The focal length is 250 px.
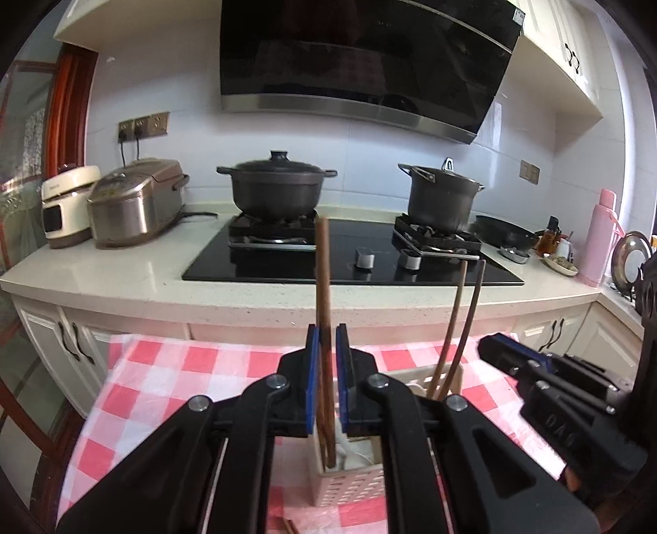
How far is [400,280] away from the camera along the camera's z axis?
1.554 ft

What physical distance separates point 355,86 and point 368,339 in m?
0.702

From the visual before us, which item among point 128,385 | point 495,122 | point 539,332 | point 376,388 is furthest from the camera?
point 495,122

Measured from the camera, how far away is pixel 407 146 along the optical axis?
0.844 metres

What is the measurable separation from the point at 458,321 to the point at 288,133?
771 millimetres

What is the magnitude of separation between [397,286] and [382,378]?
397 mm

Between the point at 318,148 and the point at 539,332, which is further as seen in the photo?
the point at 318,148

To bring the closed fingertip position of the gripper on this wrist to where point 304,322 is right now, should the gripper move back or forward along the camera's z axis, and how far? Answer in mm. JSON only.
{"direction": "forward", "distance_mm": 251}

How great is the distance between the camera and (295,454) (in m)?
0.243

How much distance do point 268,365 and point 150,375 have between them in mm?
202

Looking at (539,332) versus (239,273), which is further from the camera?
(539,332)

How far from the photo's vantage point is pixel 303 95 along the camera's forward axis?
25.05 inches

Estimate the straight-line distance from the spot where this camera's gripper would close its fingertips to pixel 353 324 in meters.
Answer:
0.270

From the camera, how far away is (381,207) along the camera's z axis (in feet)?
3.086

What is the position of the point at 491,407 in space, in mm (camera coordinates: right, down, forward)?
(265, 221, 301)

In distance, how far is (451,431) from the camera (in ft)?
0.176

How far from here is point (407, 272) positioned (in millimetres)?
508

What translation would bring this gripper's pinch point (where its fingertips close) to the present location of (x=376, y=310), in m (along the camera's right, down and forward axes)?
(0.077, 0.029, 0.260)

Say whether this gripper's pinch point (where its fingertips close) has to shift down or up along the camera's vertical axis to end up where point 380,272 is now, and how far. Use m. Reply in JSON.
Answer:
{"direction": "up", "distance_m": 0.031}

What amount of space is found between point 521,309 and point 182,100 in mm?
1226

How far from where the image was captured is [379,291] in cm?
43.9

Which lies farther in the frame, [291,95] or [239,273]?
[291,95]

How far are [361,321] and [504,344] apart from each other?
0.269m

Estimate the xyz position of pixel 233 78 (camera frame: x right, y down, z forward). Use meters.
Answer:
(-0.280, -0.568, 0.552)

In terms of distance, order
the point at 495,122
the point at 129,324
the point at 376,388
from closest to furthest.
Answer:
1. the point at 376,388
2. the point at 129,324
3. the point at 495,122

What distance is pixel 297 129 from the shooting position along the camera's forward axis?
30.68 inches

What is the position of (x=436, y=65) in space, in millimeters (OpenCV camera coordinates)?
(336, -629, 535)
